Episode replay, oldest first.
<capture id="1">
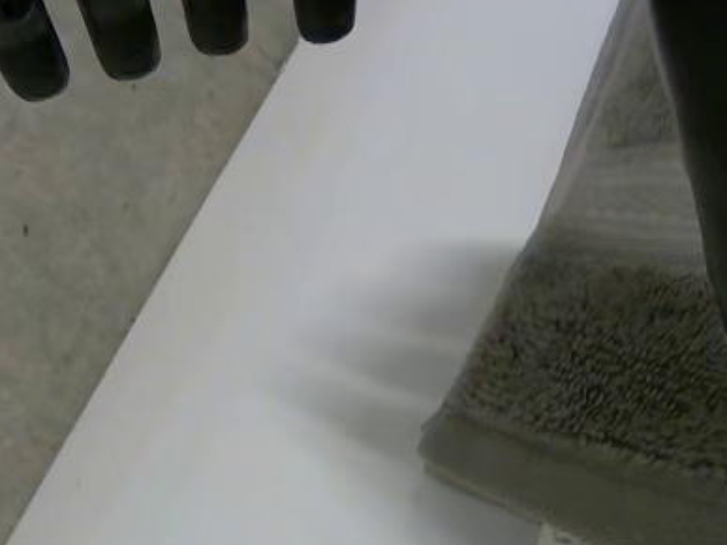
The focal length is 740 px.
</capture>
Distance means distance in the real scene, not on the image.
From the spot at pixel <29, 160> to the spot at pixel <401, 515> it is sixteen inches.
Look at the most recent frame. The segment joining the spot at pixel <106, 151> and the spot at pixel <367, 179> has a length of ten inches.
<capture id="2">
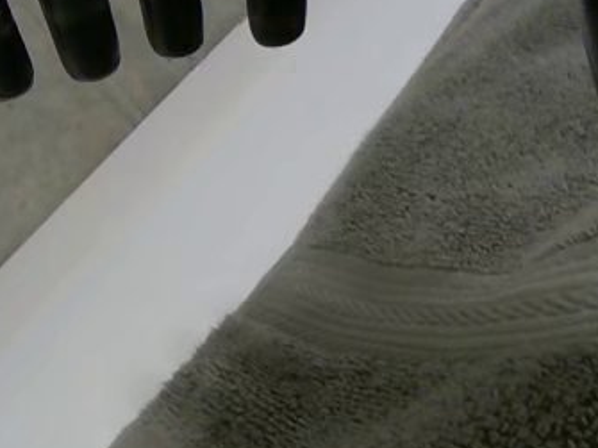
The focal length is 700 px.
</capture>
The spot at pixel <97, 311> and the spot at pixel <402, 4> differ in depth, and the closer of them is the spot at pixel <97, 311>.
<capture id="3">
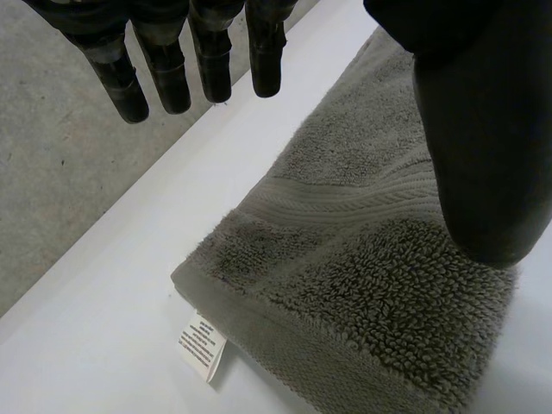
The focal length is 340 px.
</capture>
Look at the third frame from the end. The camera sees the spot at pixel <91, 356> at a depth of twenty-one inches.
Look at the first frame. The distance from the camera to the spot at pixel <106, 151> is twenty-one inches.
